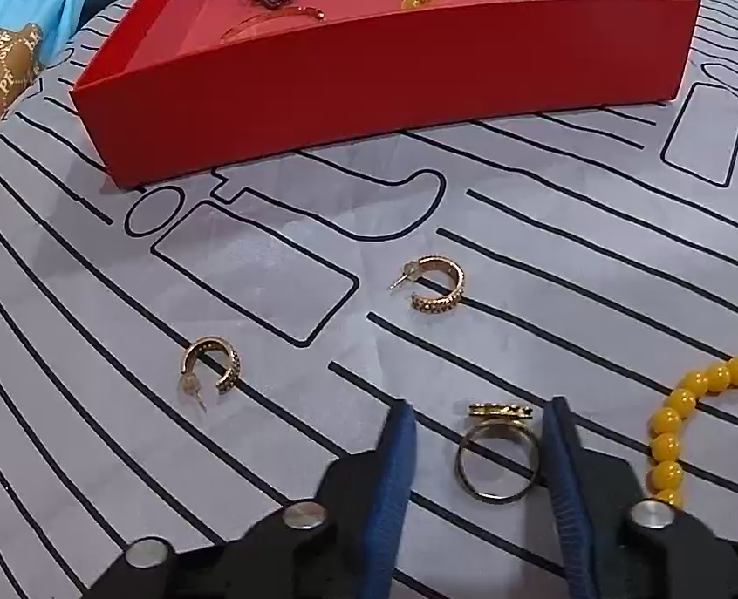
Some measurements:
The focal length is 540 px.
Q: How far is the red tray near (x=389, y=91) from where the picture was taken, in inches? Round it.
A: Approximately 7 inches
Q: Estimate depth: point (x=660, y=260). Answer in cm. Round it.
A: Approximately 15 centimetres
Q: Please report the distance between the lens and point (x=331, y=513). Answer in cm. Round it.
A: Approximately 8 centimetres
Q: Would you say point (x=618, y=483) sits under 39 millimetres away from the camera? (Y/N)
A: N
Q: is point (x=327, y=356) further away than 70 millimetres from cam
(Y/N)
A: Y
